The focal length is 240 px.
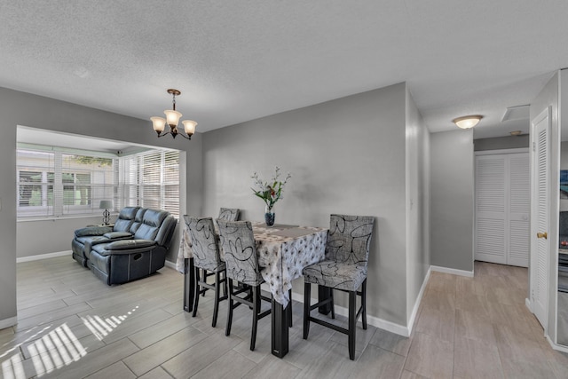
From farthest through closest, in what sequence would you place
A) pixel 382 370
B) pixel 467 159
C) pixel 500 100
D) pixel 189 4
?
pixel 467 159 → pixel 500 100 → pixel 382 370 → pixel 189 4

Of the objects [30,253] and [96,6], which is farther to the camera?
[30,253]

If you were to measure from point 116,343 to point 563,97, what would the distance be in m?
4.60

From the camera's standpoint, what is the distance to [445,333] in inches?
97.2

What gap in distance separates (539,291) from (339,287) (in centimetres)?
231

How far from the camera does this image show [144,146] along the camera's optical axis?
3.87 meters

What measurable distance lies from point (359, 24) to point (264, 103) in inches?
64.8

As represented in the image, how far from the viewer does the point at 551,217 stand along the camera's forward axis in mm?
2275

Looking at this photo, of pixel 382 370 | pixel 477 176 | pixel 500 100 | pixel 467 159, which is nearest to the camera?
pixel 382 370

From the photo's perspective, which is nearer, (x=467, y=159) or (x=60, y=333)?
(x=60, y=333)

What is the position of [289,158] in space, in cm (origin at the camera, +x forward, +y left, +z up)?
(335, -8, 43)

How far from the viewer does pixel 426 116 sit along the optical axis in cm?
349

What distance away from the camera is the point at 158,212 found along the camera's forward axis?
4.55m

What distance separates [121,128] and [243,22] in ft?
9.24

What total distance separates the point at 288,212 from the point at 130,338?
214 centimetres

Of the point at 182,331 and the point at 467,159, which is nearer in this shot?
the point at 182,331

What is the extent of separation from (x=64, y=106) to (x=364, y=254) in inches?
154

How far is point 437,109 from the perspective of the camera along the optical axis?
322 cm

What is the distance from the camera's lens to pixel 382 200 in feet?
8.52

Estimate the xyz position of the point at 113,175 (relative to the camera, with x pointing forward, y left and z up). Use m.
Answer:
(6.39, 4.46, 0.37)

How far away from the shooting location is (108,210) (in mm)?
6273

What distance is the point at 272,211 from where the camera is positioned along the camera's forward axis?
339 cm

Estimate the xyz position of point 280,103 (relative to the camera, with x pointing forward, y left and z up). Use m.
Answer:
(3.11, 0.05, 1.09)
